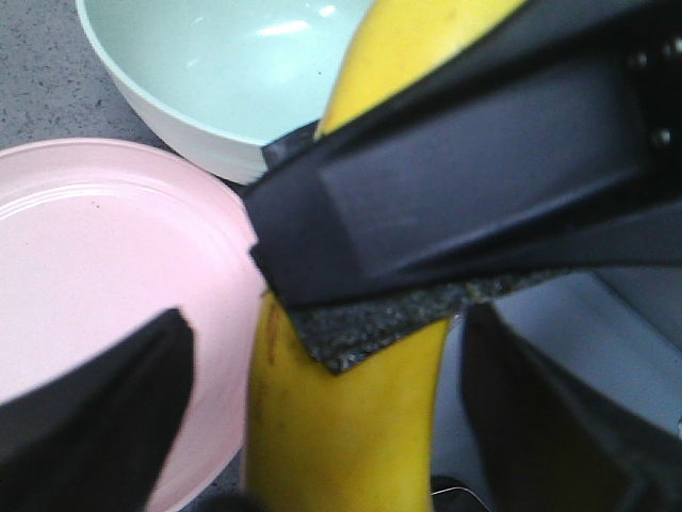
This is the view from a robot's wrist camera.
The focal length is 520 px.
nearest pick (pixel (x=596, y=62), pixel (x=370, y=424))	pixel (x=596, y=62)
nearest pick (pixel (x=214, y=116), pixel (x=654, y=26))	pixel (x=654, y=26)
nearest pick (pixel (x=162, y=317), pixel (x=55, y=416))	pixel (x=55, y=416)
